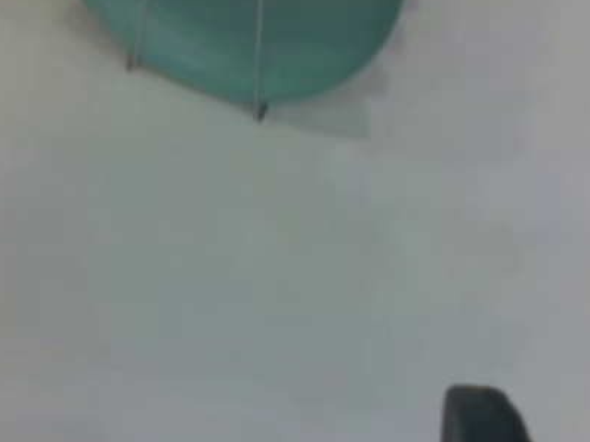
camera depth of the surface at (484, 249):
51.3cm.
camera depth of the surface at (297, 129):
53.6cm.
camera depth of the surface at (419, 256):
50.3cm.
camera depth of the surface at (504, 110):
56.9cm.
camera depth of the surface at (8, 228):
47.1cm.
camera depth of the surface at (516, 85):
58.1cm.
